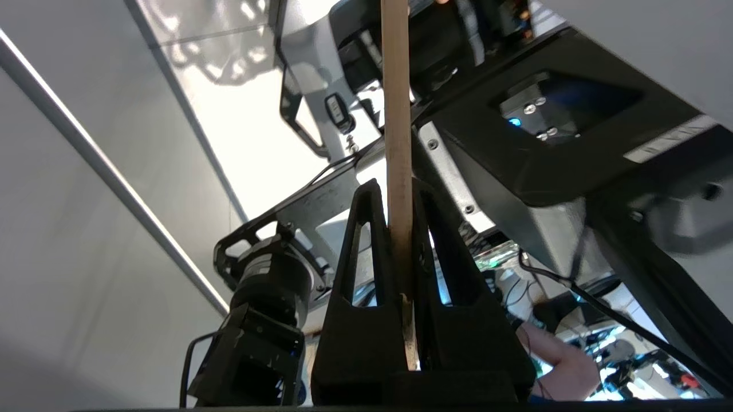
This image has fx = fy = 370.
Q: What's the z-distance of the spot at (725, 337) from the camera?
A: 0.130 metres.
Q: Guess how far the spot at (337, 88) is from the lens.
A: 0.659 metres.
Q: Check whether the spot at (67, 327) lies at a greater depth than the spot at (422, 50). True or false?
A: False.
Q: Please tell me the depth of the spot at (21, 339) as seen from the camera.
A: 0.281 metres.
